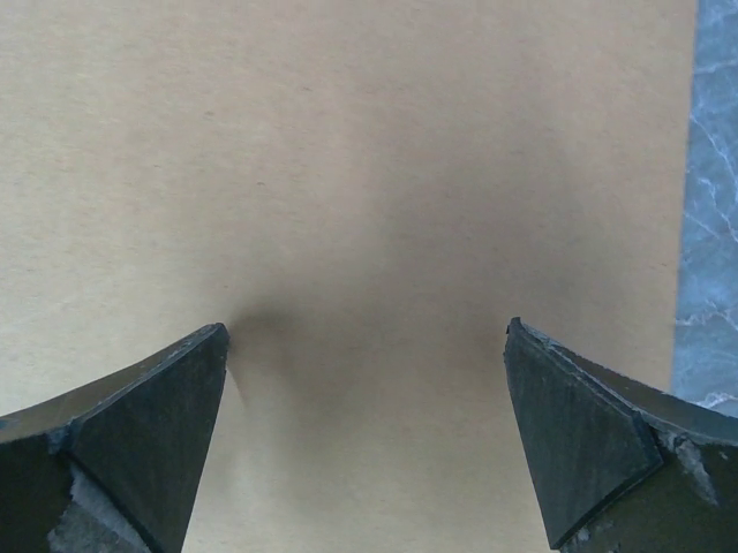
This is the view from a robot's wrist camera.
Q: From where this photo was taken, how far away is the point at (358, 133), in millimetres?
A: About 184 millimetres.
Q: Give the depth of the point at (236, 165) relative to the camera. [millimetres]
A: About 180 millimetres.
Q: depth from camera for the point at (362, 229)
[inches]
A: About 7.2 inches.
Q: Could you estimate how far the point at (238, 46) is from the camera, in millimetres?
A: About 183 millimetres.
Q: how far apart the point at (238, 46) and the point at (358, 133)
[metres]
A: About 0.054 metres.
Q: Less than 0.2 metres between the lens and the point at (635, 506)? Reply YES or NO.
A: YES.
